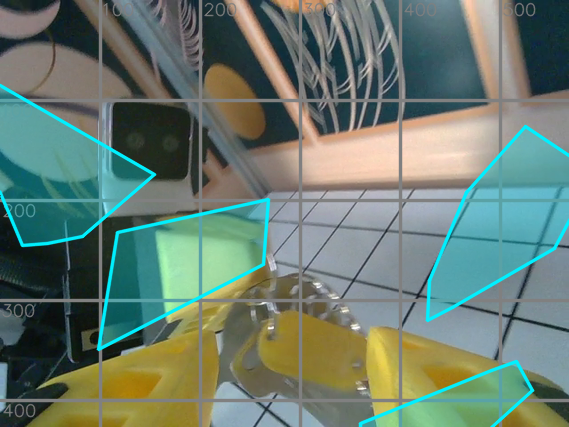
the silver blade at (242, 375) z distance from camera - 11 cm
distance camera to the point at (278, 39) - 58 cm
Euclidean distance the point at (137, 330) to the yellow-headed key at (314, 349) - 11 cm
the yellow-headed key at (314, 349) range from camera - 11 cm
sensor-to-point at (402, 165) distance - 60 cm
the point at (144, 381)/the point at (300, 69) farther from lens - the point at (300, 69)
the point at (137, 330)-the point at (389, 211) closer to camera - the point at (137, 330)
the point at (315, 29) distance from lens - 52 cm
